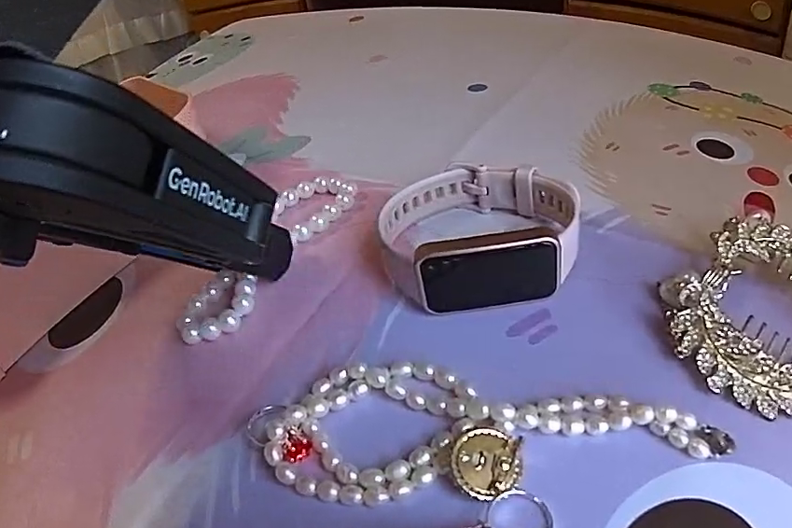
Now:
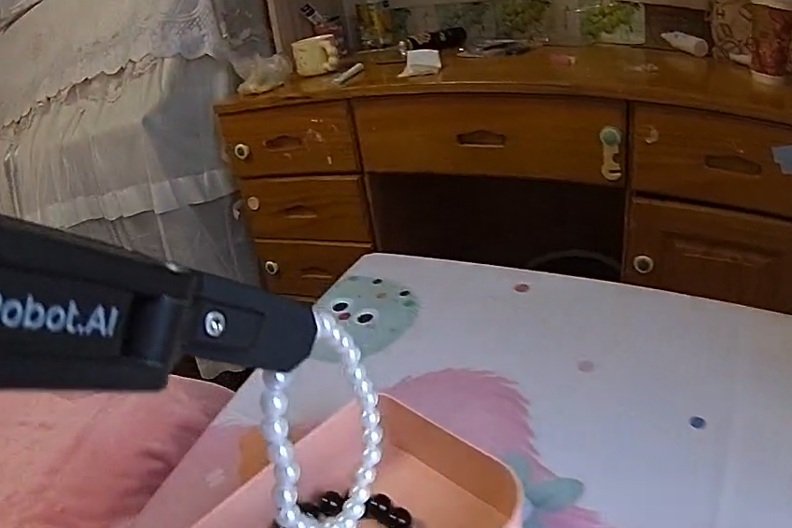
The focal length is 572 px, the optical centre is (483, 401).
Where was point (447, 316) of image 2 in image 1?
[270, 46]
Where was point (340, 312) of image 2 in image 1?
[182, 61]
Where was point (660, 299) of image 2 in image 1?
[499, 15]
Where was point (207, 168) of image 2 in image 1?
[164, 10]
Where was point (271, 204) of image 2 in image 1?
hidden
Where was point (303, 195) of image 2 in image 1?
hidden
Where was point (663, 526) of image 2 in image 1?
[377, 166]
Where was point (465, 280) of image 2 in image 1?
[306, 21]
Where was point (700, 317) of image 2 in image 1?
[538, 24]
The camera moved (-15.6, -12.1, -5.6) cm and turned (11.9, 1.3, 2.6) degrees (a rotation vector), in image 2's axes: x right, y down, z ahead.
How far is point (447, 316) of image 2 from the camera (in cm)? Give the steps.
Same point in image 1: (270, 46)
Lens distortion: too large to triangulate
Depth ~ 46.3 cm
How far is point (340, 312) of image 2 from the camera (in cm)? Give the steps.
Same point in image 1: (182, 61)
Lens distortion: too large to triangulate
Depth ~ 48.0 cm
